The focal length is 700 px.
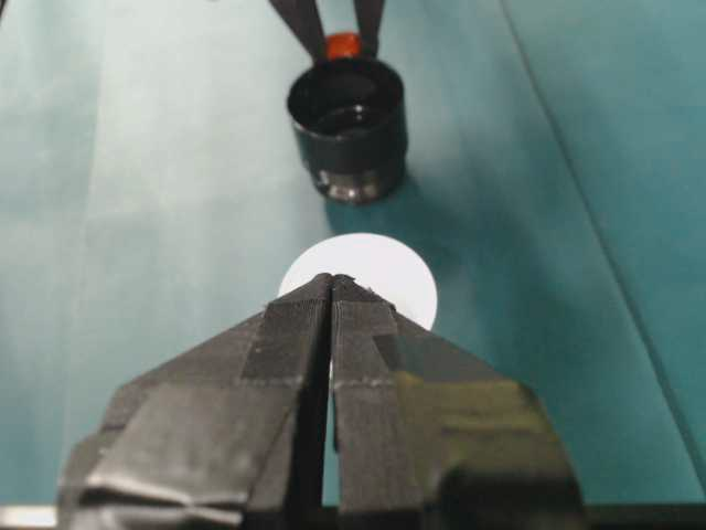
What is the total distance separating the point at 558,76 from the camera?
51.0 cm

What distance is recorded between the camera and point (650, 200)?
43.7 centimetres

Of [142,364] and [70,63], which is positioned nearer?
[142,364]

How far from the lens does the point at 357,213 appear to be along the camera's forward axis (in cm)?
46.3

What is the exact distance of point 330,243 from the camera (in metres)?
0.367

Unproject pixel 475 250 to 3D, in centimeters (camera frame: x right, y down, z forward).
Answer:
(6.8, -3.0, 43.3)

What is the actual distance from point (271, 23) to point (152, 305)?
291 mm

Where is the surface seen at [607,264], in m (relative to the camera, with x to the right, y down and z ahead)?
(0.145, -0.020, 0.415)

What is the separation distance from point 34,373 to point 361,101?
0.900 feet

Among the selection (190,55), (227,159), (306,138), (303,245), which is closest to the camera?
(306,138)

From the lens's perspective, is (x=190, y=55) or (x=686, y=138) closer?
(x=686, y=138)

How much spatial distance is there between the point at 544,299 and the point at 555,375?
0.164ft

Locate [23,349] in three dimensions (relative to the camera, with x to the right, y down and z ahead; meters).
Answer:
(-0.221, 0.033, 0.441)

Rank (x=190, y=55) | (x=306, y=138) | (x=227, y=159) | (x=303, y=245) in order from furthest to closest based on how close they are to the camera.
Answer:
(x=190, y=55) > (x=227, y=159) > (x=303, y=245) > (x=306, y=138)

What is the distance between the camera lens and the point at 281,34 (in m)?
0.585

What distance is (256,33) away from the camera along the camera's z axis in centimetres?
59.2

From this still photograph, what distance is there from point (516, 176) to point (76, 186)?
1.065 feet

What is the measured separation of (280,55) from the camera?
22.44 inches

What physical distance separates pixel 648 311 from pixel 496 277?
89 mm

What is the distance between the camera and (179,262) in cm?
46.2

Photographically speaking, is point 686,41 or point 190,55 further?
point 190,55

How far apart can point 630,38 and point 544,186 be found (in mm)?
166

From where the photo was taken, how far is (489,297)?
1.355 feet
